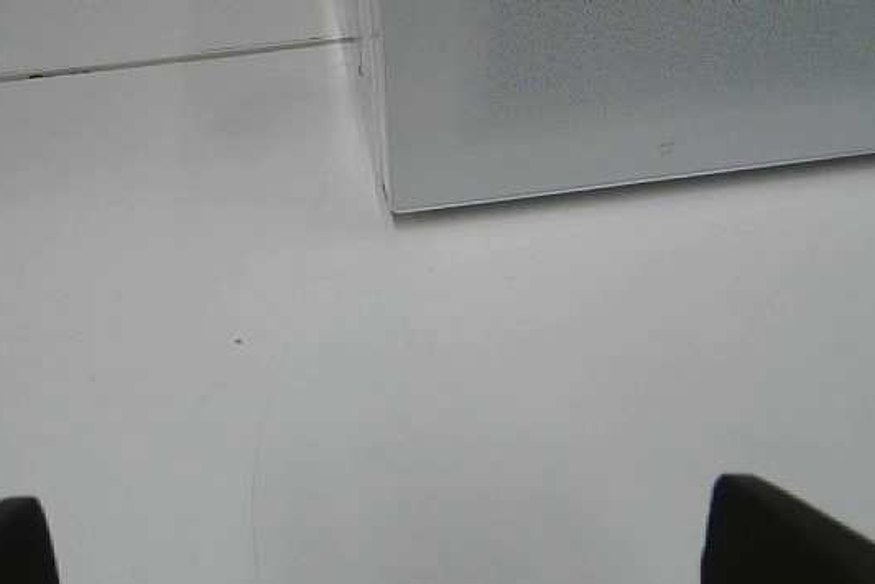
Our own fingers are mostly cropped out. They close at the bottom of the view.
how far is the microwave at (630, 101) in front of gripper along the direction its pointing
39.3 cm
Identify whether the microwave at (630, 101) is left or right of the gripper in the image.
Right
